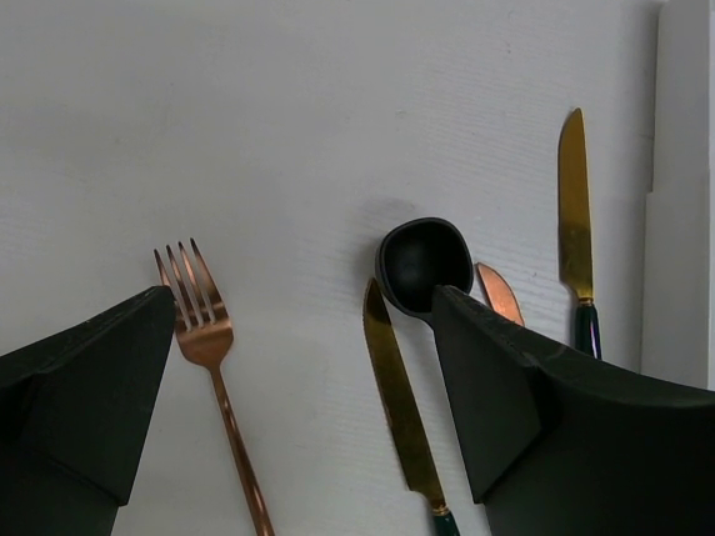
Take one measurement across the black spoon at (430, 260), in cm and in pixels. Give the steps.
Actual size ≈ 4.7 cm
Edge pixels: (385, 296), (462, 236)
Size in the image = √((462 - 385)² + (296 - 236)²) = 98 px
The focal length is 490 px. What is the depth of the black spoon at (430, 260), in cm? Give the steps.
Distance from the camera = focal length × actual size / size in the image = 490 × 4.7 / 98 = 23.5 cm
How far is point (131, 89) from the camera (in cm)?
26.5
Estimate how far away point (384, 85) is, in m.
0.280
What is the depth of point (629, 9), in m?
0.309
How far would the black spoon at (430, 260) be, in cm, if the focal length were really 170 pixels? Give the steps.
Distance from the camera = focal length × actual size / size in the image = 170 × 4.7 / 98 = 8.2 cm
